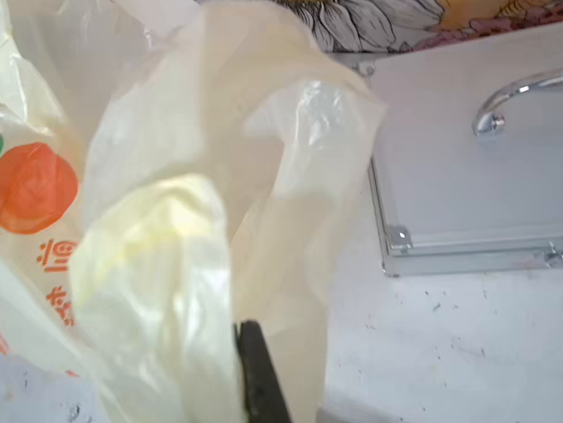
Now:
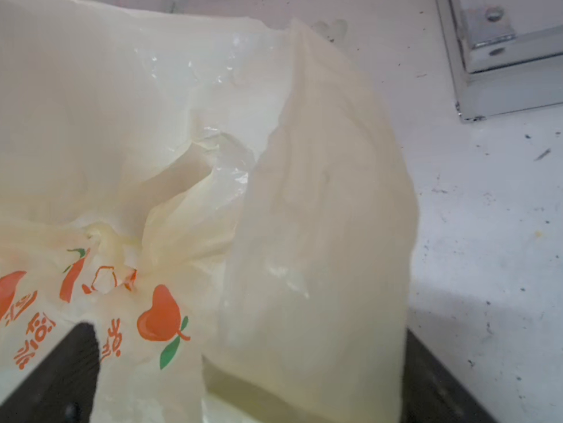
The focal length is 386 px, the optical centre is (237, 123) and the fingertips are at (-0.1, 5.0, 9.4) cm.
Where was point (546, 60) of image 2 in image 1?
[428, 256]
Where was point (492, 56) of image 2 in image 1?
[401, 252]
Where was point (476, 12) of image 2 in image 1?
[394, 228]
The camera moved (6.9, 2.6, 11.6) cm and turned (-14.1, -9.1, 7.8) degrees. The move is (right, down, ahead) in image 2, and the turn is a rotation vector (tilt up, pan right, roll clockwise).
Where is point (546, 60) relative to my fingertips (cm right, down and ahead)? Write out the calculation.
In image 1: (428, 256)
Lens distortion: small, but non-square pixels can throw off triangulation
Depth by eye ~ 16.8 cm
Right of the camera ~ 13.5 cm
Down from the camera ~ -2.6 cm
Offset = (right, down, depth) - fingertips = (13.5, -2.6, 16.8) - (-0.1, 5.0, 9.4) = (13.6, -7.6, 7.4) cm
Between the fingers? no
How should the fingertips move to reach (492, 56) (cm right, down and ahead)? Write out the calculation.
In image 1: (401, 252)
Lens distortion: small, but non-square pixels can throw off triangulation
Depth by eye ~ 16.1 cm
Right of the camera ~ 10.6 cm
Down from the camera ~ -2.6 cm
Offset = (right, down, depth) - fingertips = (10.6, -2.6, 16.1) - (-0.1, 5.0, 9.4) = (10.7, -7.6, 6.7) cm
Between the fingers? no
